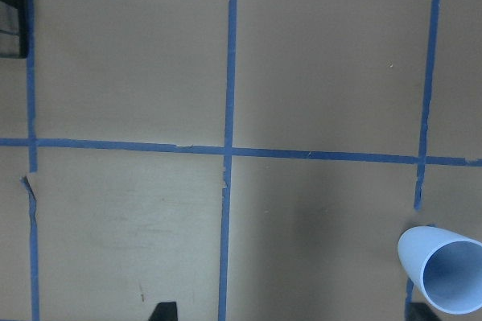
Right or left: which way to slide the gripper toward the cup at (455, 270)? Right, I think.
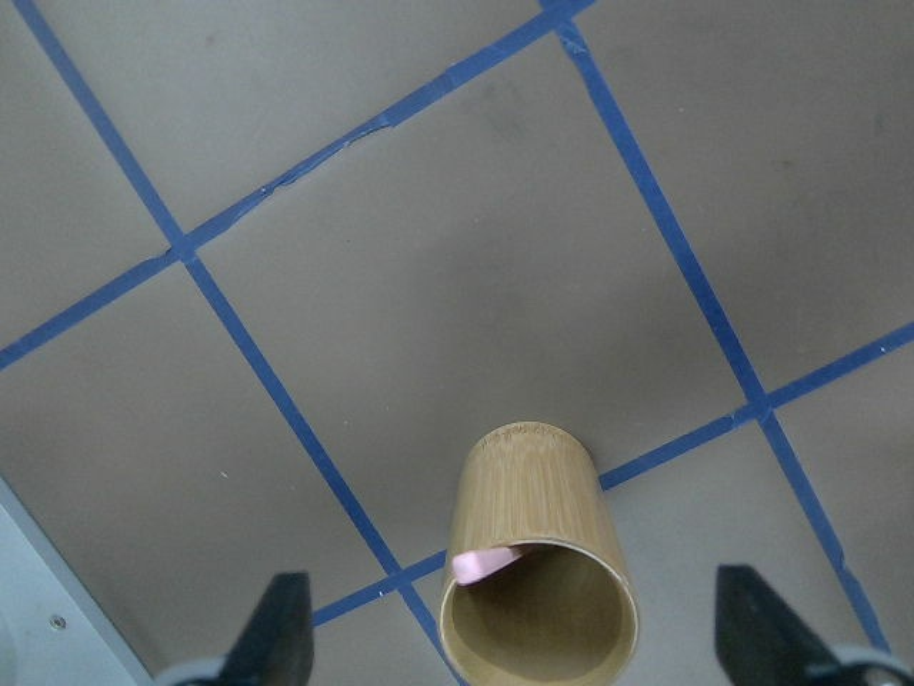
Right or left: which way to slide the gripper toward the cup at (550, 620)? Right, I think.
